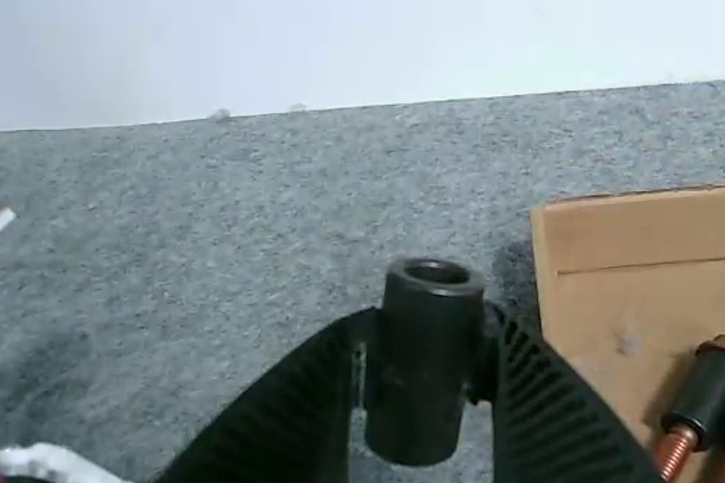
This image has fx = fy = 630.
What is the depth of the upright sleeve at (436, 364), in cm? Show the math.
Real span ≈ 2.2 cm
Edges: (365, 353), (478, 371)
Apparent span = √((478 - 365)² + (371 - 353)²) = 114 px
Depth = focal length · real span / apparent span = 630 · 2.2 / 114 = 12.2 cm
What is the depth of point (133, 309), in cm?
31.4
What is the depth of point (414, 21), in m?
0.43
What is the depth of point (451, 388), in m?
0.12
